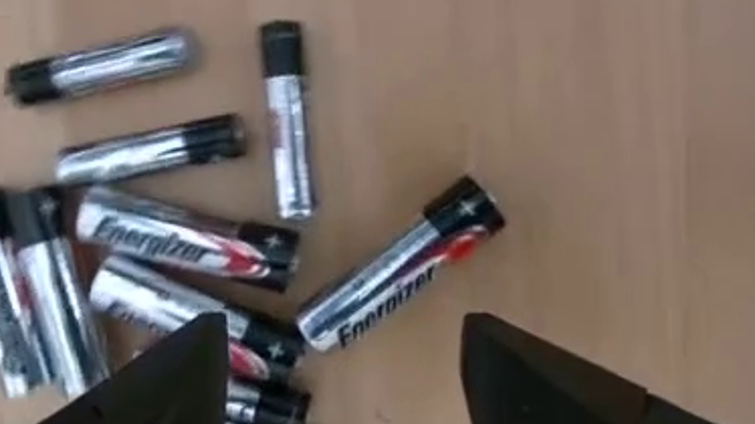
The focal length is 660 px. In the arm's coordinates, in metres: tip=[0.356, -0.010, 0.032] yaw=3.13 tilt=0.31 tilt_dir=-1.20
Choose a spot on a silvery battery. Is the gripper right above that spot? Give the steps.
Silvery battery: at (463, 221)
Going straight down, the gripper lands at: (365, 308)
Offset right in the image ≈ 0.021 m
Offset up in the image ≈ 0.019 m
Image right, in the arm's axes = (cos(yaw), sin(yaw)) = (cos(3.13), sin(3.13)) = (-1.000, 0.012)
Image up, in the arm's axes = (-sin(yaw), cos(yaw)) = (-0.012, -1.000)
Move = offset right × image right + offset up × image up = 0.021 × (-1.000, 0.012) + 0.019 × (-0.012, -1.000) = (-0.021, -0.019) m
Goal = tip + move = (0.356, -0.010) + (-0.021, -0.019) = (0.335, -0.029) m
Length of the move = √((-0.021)² + (-0.019)²) = 0.028 m
Lined up (within 0.02 m)? 0.028 ≥ 0.02, so no
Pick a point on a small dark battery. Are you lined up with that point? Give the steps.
Small dark battery: at (154, 55)
Going straight down, the gripper lands at: (365, 308)
Offset right in the image ≈ -0.046 m
Offset up in the image ≈ 0.054 m
Image right, in the arm's axes = (cos(yaw), sin(yaw)) = (cos(3.13), sin(3.13)) = (-1.000, 0.012)
Image up, in the arm's axes = (-sin(yaw), cos(yaw)) = (-0.012, -1.000)
Move = offset right × image right + offset up × image up = -0.046 × (-1.000, 0.012) + 0.054 × (-0.012, -1.000) = (0.045, -0.055) m
Goal = tip + move = (0.356, -0.010) + (0.045, -0.055) = (0.401, -0.065) m
Length of the move = √(0.045² + (-0.055)²) = 0.071 m
Lined up (within 0.02 m)? 0.071 ≥ 0.02, so no
